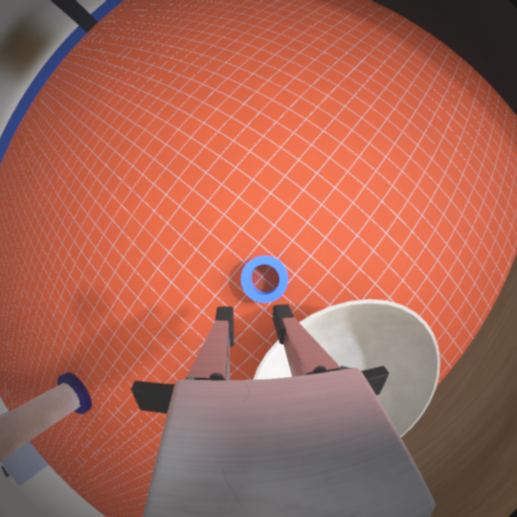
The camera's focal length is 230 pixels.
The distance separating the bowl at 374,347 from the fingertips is 19 centimetres.
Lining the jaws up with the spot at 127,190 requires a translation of 16 centimetres left and 8 centimetres up.
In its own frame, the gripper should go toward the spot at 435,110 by 28 centimetres right and 22 centimetres up.
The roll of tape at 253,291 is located 10 centimetres from the end effector's fingertips.
